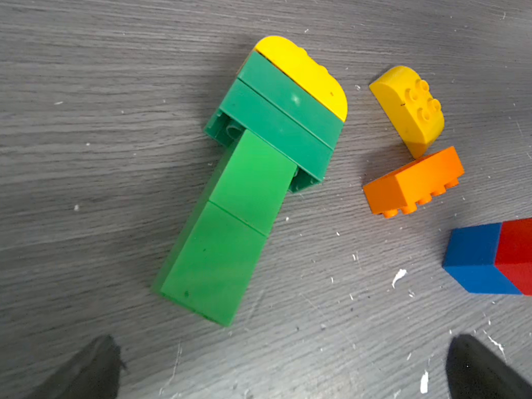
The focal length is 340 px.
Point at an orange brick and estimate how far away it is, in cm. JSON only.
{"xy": [406, 188], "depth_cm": 20.3}
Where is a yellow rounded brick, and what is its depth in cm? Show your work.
Location: (406, 101)
Opposite edges: (388, 70), (433, 141)
Size in pixels = √((433 − 388)² + (141 − 70)²) = 84 px
True size ≈ 5.7 cm
Depth = focal length × true size / size in pixels = 340 × 5.7 / 84 = 23.1 cm
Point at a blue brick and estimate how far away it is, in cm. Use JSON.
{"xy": [471, 252], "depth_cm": 23.2}
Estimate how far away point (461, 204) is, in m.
0.270
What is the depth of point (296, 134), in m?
0.174
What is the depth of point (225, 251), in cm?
14.2
